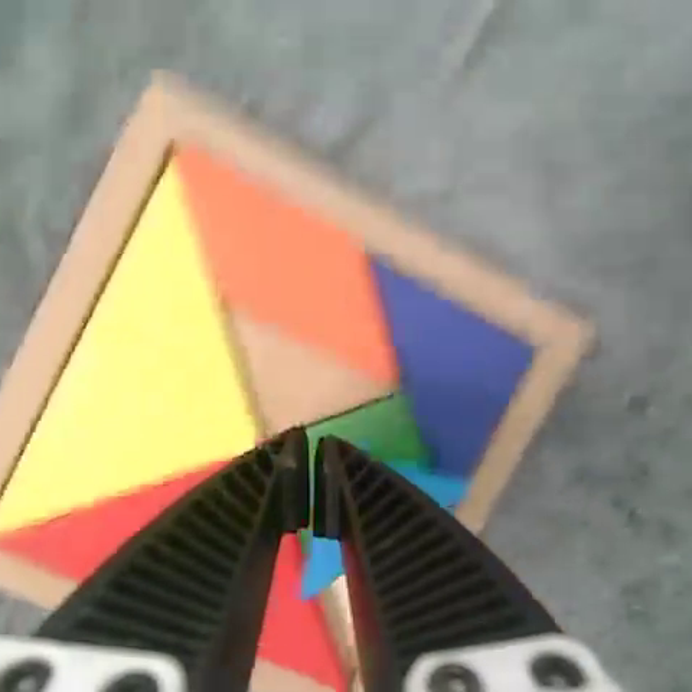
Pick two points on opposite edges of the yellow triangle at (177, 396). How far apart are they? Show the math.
Physical size ~ 5.0 cm
Endpoints: (76, 347), (257, 436)
Size in the image = sqrt((257 - 76)**2 + (436 - 347)**2) = 202 px
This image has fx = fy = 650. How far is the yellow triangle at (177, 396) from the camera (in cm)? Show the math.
Distance = focal length * physical size / size in the image = 650 * 5.0 / 202 = 16.1 cm
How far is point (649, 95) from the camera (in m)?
0.176
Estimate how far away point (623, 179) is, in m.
0.179
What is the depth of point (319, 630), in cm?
17.7
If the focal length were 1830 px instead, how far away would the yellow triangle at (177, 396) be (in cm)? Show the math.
Distance = focal length * physical size / size in the image = 1830 * 5.0 / 202 = 45.3 cm
